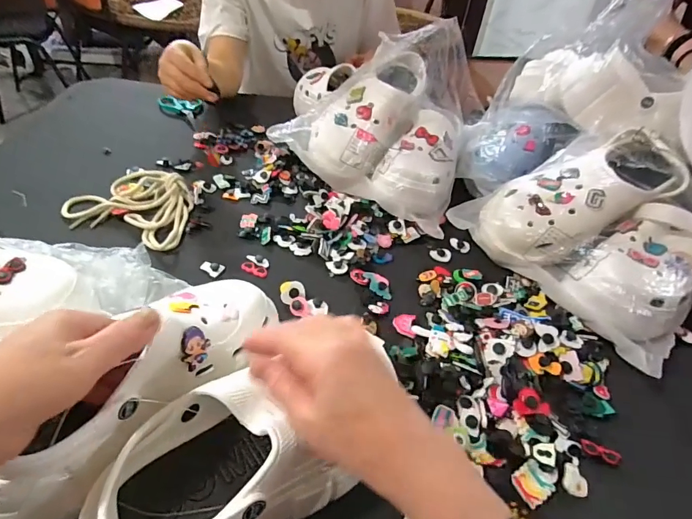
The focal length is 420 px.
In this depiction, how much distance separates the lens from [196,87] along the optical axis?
1.979 feet

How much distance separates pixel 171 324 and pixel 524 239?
17.09 inches

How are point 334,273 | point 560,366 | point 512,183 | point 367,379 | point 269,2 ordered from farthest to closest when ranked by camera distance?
point 269,2 > point 512,183 > point 334,273 > point 560,366 > point 367,379

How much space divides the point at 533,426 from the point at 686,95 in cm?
47.9

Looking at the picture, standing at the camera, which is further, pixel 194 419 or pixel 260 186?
pixel 260 186

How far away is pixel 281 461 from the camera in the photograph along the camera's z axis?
0.853 ft

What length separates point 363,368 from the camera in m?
0.24

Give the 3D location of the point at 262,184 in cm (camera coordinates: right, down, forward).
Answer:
(-13.3, -11.9, 66.9)

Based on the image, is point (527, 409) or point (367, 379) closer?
point (367, 379)

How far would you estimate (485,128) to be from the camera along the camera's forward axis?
765mm

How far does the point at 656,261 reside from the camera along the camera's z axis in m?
0.50

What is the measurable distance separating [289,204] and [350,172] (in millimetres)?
106

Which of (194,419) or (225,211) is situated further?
(225,211)

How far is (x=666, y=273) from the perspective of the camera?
1.609ft

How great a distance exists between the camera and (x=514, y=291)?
0.54 m

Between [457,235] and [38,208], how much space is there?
628 millimetres

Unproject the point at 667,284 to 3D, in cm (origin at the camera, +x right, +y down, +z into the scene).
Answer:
(35.2, 2.8, 48.3)

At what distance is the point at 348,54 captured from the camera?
1074mm

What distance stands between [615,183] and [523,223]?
112 millimetres

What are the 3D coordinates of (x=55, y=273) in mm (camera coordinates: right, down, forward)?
(-266, 13, 377)

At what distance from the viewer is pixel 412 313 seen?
50.0cm

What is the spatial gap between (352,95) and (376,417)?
53.7cm

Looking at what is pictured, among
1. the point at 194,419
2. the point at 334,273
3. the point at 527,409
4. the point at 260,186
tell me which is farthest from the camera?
the point at 260,186
